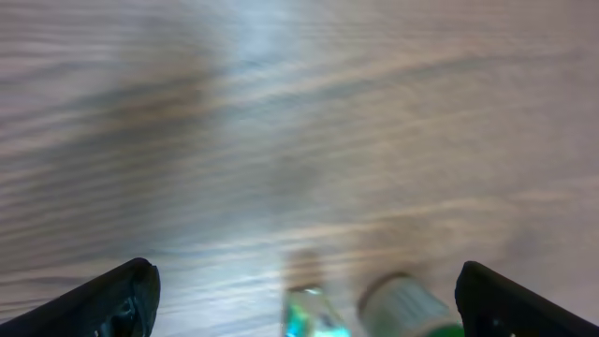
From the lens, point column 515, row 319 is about 6.9 cm away.
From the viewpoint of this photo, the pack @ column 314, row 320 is 21.2 cm away.
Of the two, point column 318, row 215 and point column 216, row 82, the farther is point column 318, row 215.
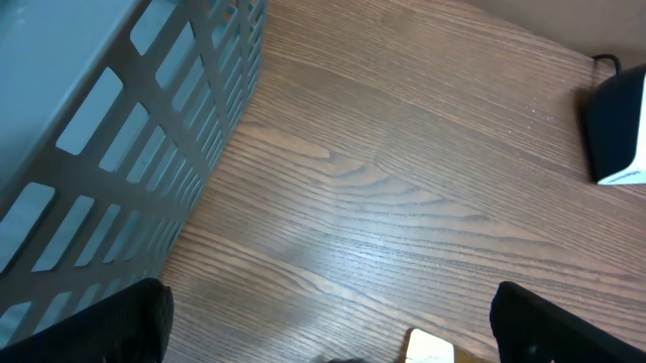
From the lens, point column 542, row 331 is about 7.3 cm away.
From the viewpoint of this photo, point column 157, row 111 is 12.7 cm away.
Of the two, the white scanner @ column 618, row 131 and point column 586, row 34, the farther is point column 586, row 34.
